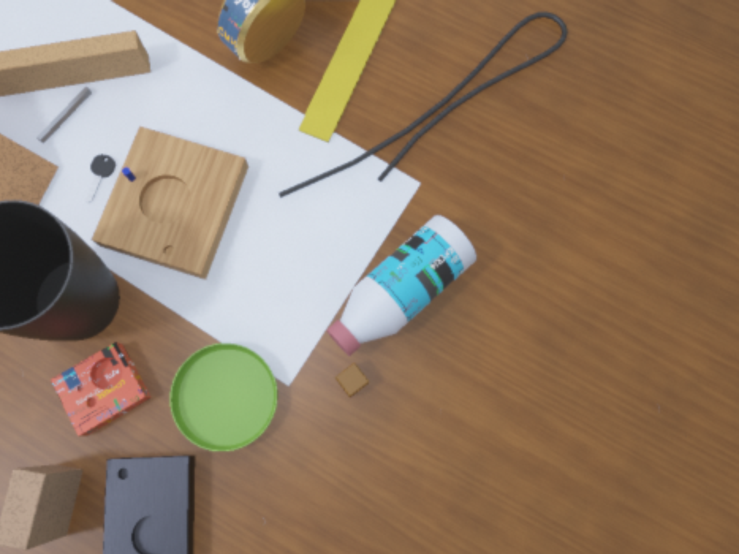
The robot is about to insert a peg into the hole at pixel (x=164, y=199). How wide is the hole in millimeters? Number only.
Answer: 47
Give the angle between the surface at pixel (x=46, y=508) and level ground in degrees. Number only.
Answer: 90
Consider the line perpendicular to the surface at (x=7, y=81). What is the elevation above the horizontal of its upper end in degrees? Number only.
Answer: 0
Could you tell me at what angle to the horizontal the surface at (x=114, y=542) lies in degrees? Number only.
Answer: 0
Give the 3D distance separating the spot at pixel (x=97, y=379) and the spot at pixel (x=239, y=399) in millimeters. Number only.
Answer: 126
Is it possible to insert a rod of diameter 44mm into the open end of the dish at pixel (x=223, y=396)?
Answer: Yes.
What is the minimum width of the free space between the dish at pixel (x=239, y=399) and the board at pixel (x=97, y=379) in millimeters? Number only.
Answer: 20
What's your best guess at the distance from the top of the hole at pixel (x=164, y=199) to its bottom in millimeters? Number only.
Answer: 9
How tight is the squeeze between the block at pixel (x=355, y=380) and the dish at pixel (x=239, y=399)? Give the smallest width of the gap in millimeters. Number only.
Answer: 50
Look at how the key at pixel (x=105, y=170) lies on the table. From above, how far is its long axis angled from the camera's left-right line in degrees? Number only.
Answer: 73
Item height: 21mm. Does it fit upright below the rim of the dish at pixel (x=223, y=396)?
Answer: No.
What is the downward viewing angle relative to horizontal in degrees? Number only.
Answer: 76
